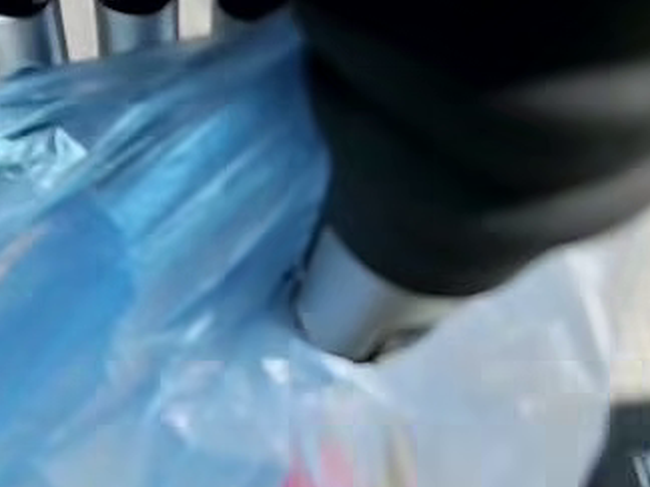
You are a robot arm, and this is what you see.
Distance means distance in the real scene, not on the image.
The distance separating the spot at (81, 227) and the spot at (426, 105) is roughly eight centimetres.
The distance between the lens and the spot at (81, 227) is twelve centimetres.
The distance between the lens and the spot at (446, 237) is eight centimetres.
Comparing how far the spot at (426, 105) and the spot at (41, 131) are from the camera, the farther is the spot at (41, 131).
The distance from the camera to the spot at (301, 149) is twelve centimetres.
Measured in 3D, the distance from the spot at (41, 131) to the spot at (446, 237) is eight centimetres.
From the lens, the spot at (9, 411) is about eleven centimetres away.
